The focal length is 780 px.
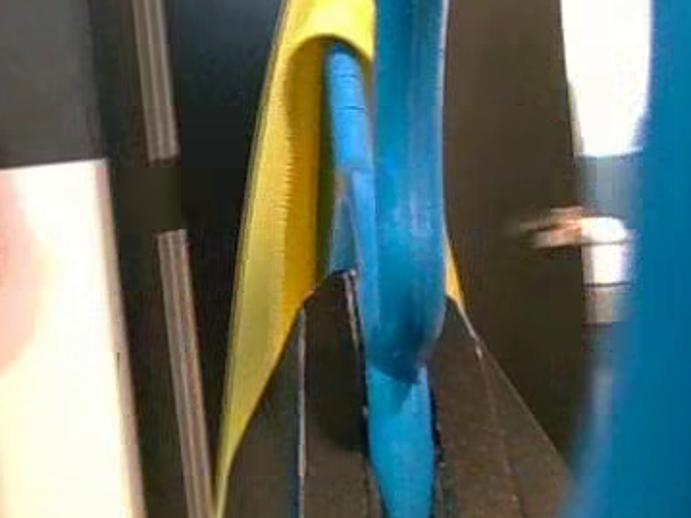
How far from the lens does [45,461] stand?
896 millimetres

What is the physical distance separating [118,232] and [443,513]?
848 millimetres

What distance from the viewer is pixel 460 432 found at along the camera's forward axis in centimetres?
6.9

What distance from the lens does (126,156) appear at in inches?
33.27

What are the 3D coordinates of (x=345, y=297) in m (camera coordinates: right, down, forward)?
(0.000, 0.004, 0.085)

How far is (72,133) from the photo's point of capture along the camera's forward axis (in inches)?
33.18

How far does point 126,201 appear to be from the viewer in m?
0.858

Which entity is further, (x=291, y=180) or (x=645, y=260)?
(x=291, y=180)

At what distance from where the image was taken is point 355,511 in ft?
0.221

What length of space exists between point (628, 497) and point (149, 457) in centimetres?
89.7

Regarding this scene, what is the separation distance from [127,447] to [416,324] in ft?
2.901

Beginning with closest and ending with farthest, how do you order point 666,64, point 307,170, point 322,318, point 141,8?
point 666,64, point 322,318, point 307,170, point 141,8

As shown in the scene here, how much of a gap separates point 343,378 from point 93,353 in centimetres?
86.6

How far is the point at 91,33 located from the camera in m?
0.830

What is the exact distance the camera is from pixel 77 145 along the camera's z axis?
0.844m

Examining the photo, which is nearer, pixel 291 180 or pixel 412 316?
pixel 412 316

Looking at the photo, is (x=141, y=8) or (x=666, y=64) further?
(x=141, y=8)

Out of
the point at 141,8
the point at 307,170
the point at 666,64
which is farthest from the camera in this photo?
the point at 141,8

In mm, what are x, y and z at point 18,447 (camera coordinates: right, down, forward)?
(-376, 215, 895)

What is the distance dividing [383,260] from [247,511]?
24 millimetres

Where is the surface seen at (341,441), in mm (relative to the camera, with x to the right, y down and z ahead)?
(-1, 16, 70)

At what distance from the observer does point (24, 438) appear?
893mm
